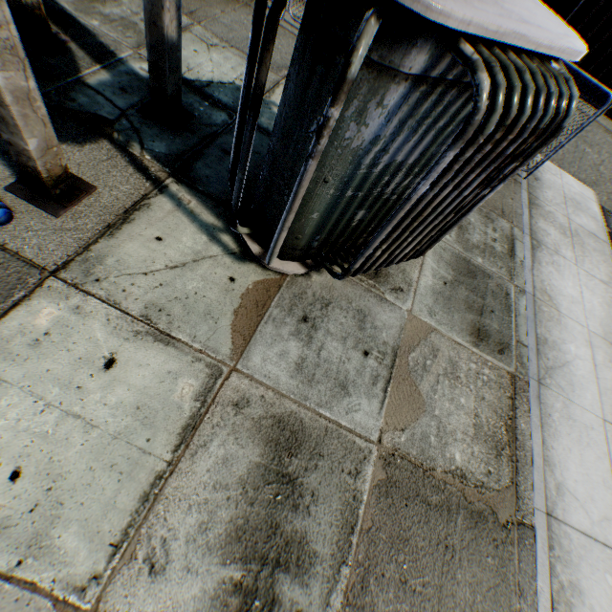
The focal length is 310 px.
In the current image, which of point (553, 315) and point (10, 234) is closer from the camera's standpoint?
point (10, 234)

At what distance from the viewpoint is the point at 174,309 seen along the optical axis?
344 cm

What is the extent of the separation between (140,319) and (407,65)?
129 inches

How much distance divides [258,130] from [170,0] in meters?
2.04

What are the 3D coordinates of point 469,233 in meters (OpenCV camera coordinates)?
(3.29, -1.46, 6.18)

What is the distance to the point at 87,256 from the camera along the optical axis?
11.1 ft

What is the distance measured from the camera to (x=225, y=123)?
16.9ft

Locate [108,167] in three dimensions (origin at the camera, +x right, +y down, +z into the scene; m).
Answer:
(-2.57, -1.80, 3.98)

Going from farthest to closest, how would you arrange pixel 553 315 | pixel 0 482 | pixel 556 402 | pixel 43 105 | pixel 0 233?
pixel 553 315 → pixel 556 402 → pixel 0 233 → pixel 43 105 → pixel 0 482

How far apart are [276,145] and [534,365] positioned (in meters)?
5.22

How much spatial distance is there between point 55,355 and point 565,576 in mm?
6086

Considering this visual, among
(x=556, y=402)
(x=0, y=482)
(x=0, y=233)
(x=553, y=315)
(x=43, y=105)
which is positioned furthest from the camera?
(x=553, y=315)

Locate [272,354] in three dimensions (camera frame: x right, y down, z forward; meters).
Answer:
(-0.40, 0.57, 3.60)

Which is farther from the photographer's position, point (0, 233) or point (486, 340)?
point (486, 340)

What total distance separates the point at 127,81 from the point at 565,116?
5824 millimetres

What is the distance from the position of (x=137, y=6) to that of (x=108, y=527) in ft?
27.4

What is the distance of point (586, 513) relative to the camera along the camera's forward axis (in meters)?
4.10

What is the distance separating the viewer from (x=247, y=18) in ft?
23.1

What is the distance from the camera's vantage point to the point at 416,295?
4.86 meters

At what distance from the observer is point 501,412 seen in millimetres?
4383

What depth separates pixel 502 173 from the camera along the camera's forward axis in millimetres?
3123

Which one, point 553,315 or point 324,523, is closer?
point 324,523

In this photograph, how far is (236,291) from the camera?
3.81 metres
